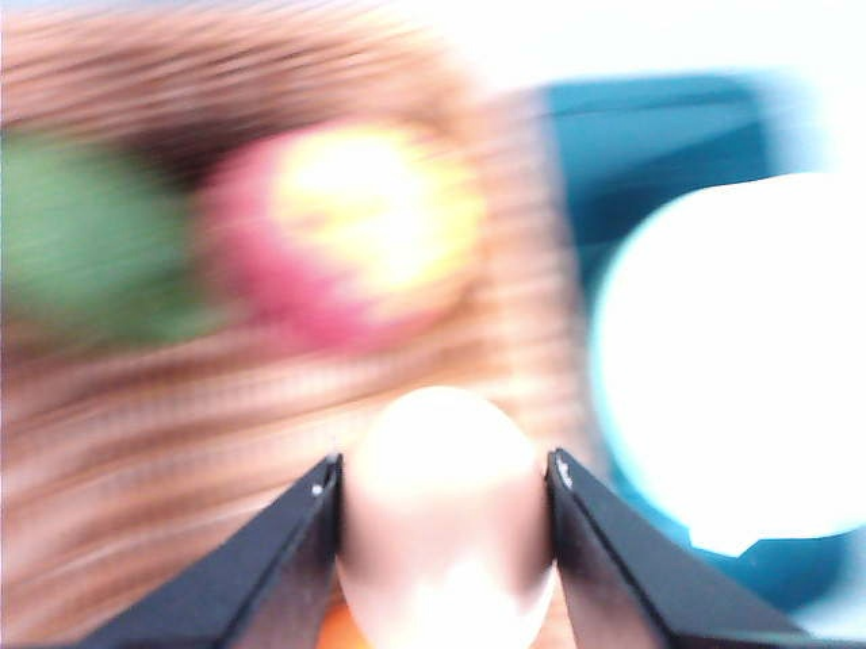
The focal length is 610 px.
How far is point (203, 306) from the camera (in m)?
0.202
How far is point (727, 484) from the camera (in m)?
0.268
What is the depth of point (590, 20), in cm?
30.3
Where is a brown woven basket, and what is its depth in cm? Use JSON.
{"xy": [140, 453], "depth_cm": 21.2}
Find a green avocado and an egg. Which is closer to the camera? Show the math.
Green avocado: at (98, 260), depth ~ 17.1 cm
Egg: at (443, 561), depth ~ 10.2 cm
Compare the depths: 10.2 < 17.1
Closer to the camera: egg
